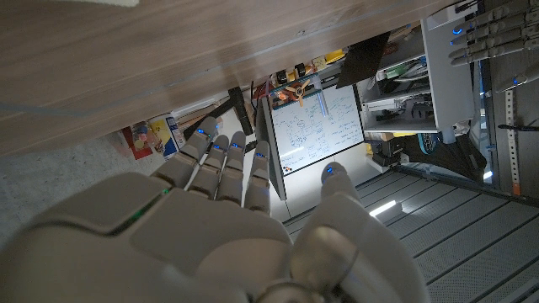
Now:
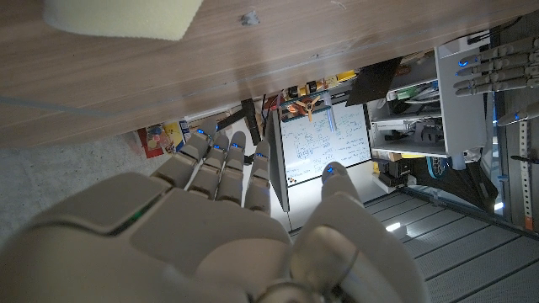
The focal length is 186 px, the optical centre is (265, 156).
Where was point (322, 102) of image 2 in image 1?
[313, 86]
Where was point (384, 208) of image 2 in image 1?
[379, 187]
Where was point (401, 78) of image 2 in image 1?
[389, 57]
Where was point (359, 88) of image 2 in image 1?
[348, 69]
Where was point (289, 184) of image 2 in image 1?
[284, 173]
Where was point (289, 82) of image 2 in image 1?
[276, 65]
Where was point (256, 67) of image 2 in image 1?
[238, 48]
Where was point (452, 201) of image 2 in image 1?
[444, 175]
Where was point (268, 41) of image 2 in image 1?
[247, 14]
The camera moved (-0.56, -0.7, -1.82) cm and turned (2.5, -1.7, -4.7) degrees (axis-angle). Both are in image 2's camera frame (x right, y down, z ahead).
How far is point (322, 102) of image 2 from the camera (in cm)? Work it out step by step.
Same point in image 1: (313, 86)
Lens distortion: small
Corrected for the turn = (313, 86) rotated by (-2.5, 1.7, 4.7) degrees = (323, 99)
Disparity in y = 99 - 102 = -3 px, too small to triangulate
Depth by eye ≈ 95.2 cm
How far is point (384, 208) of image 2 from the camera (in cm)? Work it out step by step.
Same point in image 1: (379, 187)
Lens distortion: small
Corrected for the turn = (379, 187) rotated by (-2.5, 1.7, 4.7) degrees = (384, 206)
Disparity in y = 206 - 208 = -2 px, too small to triangulate
Depth by eye ≈ 261.5 cm
